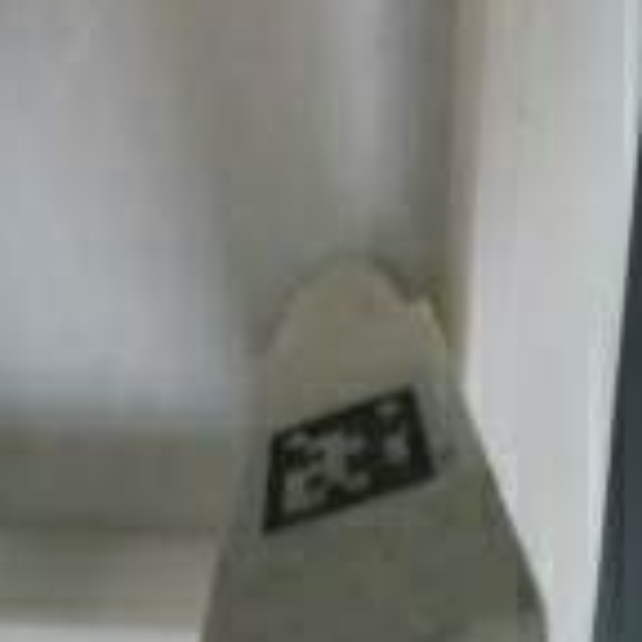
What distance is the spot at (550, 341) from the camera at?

120 mm

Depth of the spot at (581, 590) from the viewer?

126 mm

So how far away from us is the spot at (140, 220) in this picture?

142 mm

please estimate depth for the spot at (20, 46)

137 mm

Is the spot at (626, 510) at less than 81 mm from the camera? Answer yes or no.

no

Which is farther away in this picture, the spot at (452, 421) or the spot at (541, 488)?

the spot at (541, 488)

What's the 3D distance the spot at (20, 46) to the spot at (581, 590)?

119 mm

